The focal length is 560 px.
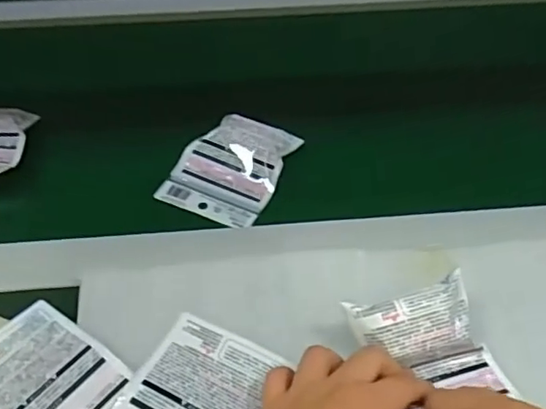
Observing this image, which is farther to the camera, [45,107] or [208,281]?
[45,107]

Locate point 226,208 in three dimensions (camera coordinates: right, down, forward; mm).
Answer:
(-42, 4, 516)

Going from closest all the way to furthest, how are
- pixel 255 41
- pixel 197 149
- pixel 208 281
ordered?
pixel 208 281
pixel 197 149
pixel 255 41

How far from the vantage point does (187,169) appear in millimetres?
544

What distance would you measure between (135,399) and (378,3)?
2.113 feet

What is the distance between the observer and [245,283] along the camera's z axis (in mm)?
433

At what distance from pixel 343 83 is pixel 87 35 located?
13.53 inches

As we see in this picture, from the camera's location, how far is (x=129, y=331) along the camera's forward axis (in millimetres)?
392

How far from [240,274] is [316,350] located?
0.102 metres

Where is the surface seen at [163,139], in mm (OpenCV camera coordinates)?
(-145, -87, 744)

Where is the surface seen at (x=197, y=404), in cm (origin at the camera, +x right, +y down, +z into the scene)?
(-4.8, 12.8, 35.5)

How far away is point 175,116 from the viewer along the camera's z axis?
2.456 feet

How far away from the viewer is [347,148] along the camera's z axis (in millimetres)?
796

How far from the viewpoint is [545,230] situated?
1.534 feet

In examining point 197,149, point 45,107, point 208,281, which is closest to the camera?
point 208,281

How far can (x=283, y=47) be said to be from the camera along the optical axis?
77.7 cm

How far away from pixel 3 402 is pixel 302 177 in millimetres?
522

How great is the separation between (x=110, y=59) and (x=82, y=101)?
0.208 ft

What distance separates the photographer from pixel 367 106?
794 mm

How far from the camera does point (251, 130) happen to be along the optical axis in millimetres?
554

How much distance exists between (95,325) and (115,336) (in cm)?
1.9

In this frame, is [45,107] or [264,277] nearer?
[264,277]

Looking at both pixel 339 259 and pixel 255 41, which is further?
pixel 255 41
